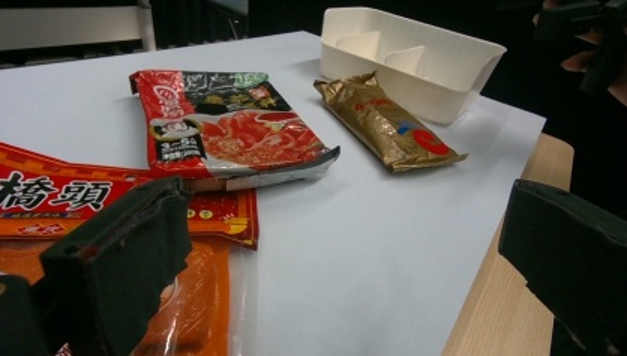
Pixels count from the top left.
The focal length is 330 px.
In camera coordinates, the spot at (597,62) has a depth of 0.298 metres.
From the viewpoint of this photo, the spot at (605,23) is 0.253 metres away.
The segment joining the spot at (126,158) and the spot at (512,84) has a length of 0.744 metres.
